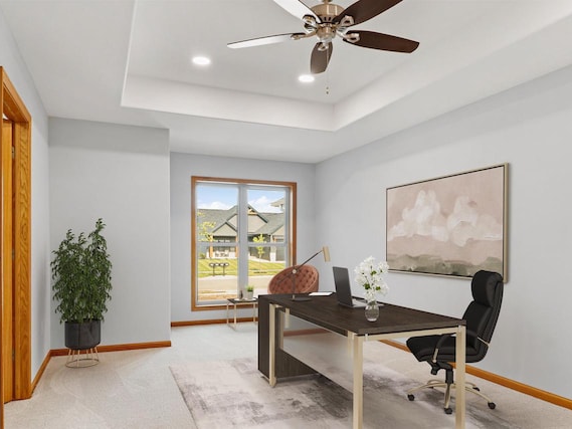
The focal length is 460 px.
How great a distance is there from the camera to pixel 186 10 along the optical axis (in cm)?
334

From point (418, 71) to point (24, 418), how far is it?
4.17 meters

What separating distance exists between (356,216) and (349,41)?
3.80 meters

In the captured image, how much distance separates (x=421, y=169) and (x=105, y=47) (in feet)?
11.2

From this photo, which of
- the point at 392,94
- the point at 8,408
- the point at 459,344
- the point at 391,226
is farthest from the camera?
the point at 391,226

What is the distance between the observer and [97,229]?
515 centimetres

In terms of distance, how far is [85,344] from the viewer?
4.69 m

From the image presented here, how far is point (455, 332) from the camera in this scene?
2.97m

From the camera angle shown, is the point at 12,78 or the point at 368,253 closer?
the point at 12,78

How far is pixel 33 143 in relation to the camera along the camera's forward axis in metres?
4.13

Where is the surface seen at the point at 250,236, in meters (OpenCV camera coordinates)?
(-0.58, 0.36, 7.66)

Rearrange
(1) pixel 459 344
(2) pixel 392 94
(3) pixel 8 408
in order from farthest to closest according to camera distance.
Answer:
(2) pixel 392 94, (3) pixel 8 408, (1) pixel 459 344

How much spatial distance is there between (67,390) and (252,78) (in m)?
3.36

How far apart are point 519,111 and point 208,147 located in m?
4.08

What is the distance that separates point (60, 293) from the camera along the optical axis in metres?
4.69

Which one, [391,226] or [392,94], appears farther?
[391,226]

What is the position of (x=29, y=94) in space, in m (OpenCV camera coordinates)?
(-2.12, -0.99, 3.90)

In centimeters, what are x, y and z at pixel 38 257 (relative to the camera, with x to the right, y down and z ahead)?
(-230, 40, 438)

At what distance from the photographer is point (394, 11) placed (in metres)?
3.35

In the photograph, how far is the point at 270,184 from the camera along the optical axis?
7.66m

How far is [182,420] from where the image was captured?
10.8ft

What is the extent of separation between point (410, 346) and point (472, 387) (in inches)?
27.4
